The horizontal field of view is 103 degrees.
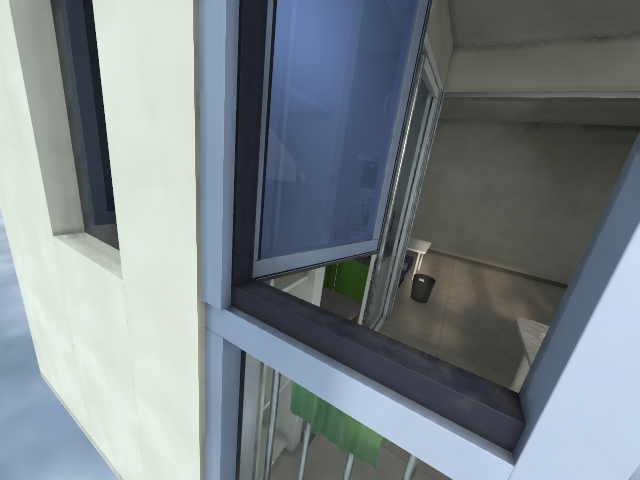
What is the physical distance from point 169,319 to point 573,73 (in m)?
2.842

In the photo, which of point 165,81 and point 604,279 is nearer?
point 604,279

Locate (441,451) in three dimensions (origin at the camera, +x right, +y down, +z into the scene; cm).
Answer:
(18.1, 31.5, 38.0)

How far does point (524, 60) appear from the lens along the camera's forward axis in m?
1.926

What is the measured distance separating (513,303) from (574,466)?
4036mm

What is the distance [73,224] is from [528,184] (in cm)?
563.7

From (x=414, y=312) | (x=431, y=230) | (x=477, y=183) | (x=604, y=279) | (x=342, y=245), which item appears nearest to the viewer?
(x=604, y=279)

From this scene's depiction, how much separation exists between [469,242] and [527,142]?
1.875 meters

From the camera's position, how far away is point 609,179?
12.528ft

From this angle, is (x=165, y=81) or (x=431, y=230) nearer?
(x=165, y=81)

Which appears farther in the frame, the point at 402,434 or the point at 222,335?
the point at 222,335

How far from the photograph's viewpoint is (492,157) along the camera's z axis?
446.7 centimetres

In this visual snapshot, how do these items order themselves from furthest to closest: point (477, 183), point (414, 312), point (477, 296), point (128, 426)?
point (477, 183) > point (477, 296) > point (414, 312) > point (128, 426)

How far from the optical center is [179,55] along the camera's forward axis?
46.4 centimetres

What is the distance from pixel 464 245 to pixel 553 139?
6.966 ft

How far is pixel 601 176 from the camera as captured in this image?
385.4 centimetres

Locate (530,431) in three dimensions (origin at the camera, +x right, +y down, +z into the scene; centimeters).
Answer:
(26.2, 23.9, 31.8)

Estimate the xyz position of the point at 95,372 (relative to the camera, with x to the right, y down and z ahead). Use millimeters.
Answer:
(-948, 559, 1077)

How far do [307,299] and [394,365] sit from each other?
28.65 inches

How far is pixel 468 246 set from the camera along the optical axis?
492.1 cm

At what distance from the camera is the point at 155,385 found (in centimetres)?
79.8

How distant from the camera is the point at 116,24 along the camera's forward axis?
0.539 m

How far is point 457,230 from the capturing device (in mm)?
4961
